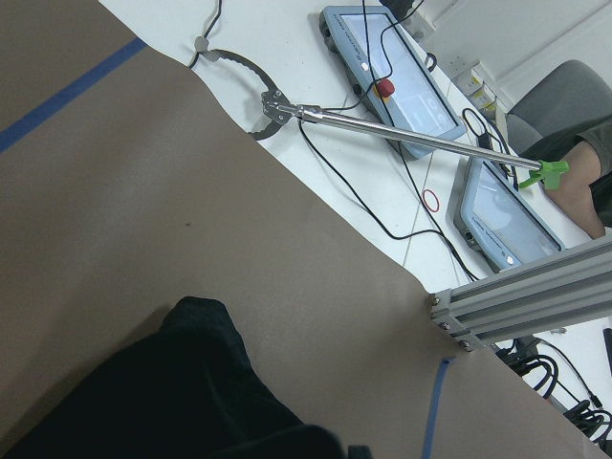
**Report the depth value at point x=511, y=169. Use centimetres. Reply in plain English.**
Relative to the camera, point x=511, y=169 sits at a depth of 97.6 centimetres.

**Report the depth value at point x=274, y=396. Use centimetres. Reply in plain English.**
Relative to the camera, point x=274, y=396 sits at a depth of 31.9 centimetres.

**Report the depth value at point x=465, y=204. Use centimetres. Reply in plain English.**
Relative to the camera, point x=465, y=204 sits at a depth of 77.6 centimetres.

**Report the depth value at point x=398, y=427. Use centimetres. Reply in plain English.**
Relative to the camera, point x=398, y=427 sits at a depth of 37.7 centimetres.

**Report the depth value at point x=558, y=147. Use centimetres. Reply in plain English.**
Relative to the camera, point x=558, y=147 sits at a depth of 130.6 centimetres.

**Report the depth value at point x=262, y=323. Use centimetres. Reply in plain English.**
Relative to the camera, point x=262, y=323 sits at a depth of 33.6 centimetres.

